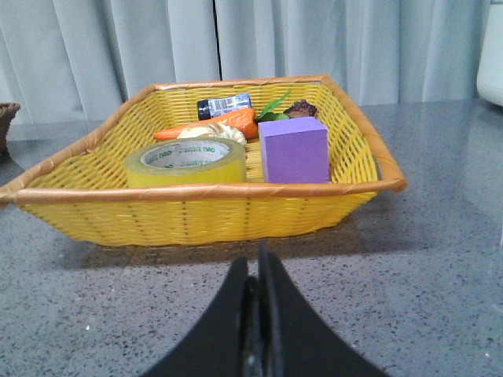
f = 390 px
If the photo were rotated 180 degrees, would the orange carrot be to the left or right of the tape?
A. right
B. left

B. left

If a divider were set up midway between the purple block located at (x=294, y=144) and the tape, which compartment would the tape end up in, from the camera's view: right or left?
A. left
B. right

A. left

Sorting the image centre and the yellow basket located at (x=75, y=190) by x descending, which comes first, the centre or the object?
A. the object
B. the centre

B. the centre

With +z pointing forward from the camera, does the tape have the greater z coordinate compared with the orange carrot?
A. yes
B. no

B. no

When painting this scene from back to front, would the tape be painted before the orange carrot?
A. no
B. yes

A. no

